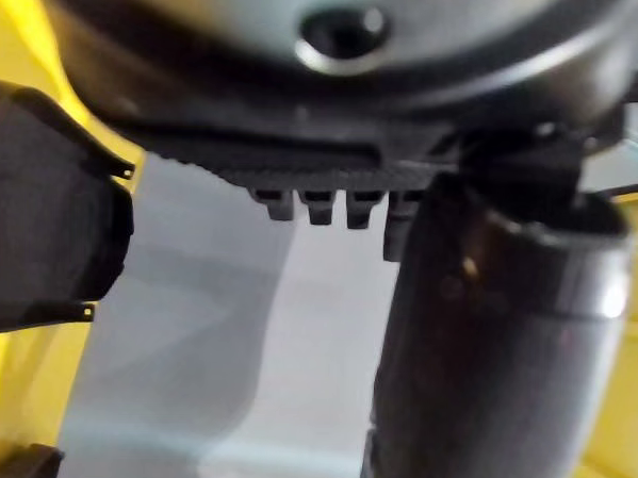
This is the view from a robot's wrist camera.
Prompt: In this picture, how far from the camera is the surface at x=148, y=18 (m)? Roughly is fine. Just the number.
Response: 0.04

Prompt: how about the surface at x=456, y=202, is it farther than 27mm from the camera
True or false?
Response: true

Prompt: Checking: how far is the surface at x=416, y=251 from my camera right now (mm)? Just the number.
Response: 55

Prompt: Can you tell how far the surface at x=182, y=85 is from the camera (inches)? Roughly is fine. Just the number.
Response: 2

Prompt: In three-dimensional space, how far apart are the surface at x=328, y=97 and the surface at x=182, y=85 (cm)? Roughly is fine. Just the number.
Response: 2

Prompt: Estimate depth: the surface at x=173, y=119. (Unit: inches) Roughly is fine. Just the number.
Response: 2

